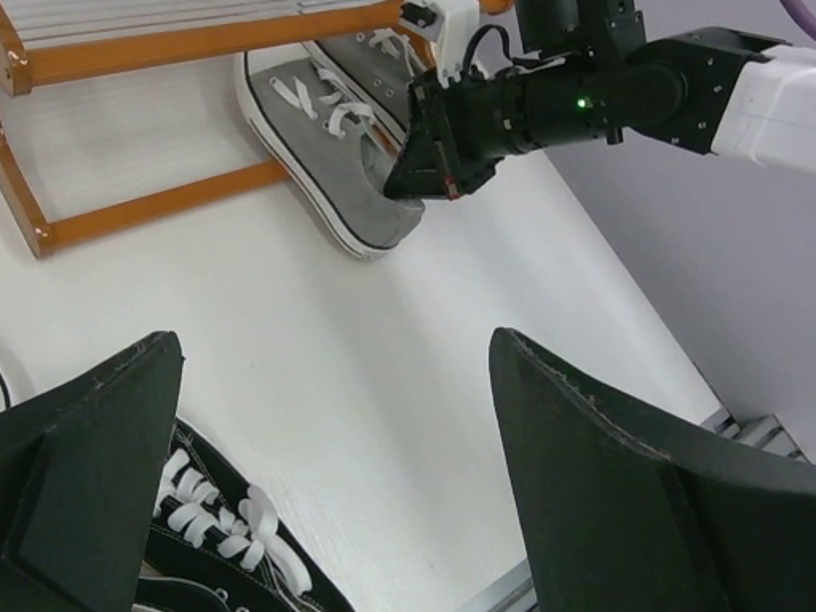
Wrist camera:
Operator: Would the black shoe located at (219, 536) get closer to the centre if the camera's view shifted left?
(a) yes
(b) no
Robot: a
Operator: Tapping the black shoe on its left edge sends it which way, away from the centre or toward the centre of the image?
(a) away from the centre
(b) toward the centre
Robot: b
